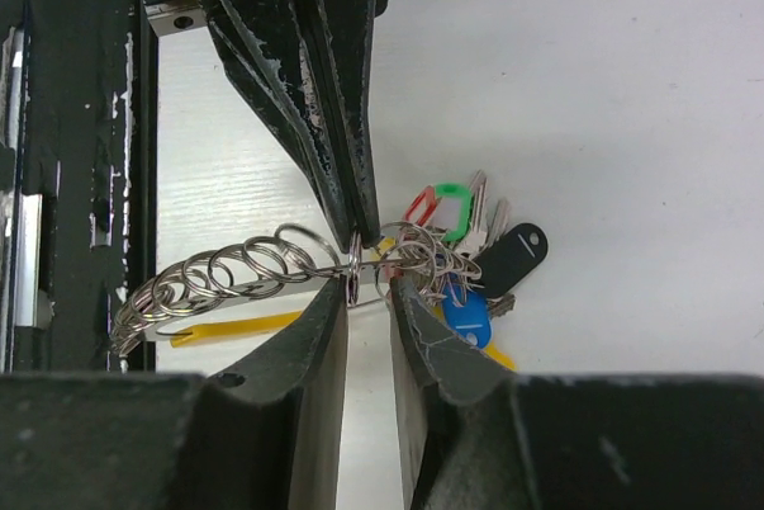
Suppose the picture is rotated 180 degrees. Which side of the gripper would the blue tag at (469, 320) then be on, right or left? Left
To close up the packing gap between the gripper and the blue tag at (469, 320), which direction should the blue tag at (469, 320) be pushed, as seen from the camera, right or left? Left
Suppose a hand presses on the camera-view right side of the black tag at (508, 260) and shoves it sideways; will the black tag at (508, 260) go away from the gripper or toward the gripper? Toward the gripper
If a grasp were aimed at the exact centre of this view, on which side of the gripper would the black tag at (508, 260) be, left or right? Right
